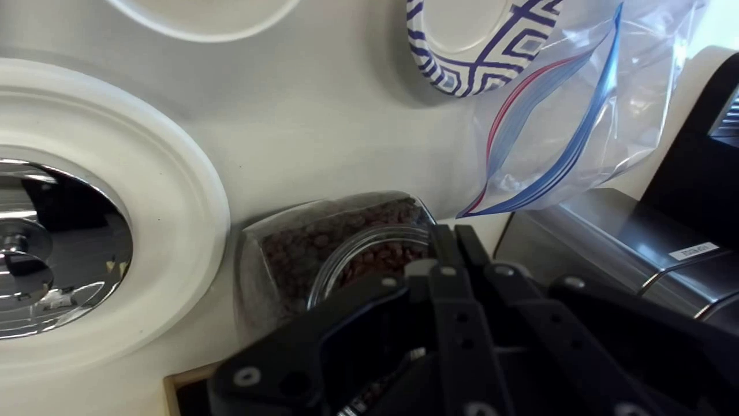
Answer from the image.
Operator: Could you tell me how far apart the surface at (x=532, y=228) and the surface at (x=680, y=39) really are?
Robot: Roughly 24.3 cm in a straight line.
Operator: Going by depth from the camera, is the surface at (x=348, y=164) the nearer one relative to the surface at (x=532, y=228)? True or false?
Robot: True.
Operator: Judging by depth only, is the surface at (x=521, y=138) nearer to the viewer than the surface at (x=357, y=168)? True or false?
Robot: False.
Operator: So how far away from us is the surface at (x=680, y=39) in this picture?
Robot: The surface at (x=680, y=39) sits about 41.9 cm away.
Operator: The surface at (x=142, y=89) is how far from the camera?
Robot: Around 25.6 cm.
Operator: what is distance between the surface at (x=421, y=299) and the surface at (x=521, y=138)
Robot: 37.6 cm or so.
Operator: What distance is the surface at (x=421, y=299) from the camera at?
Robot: 12.2 cm from the camera.
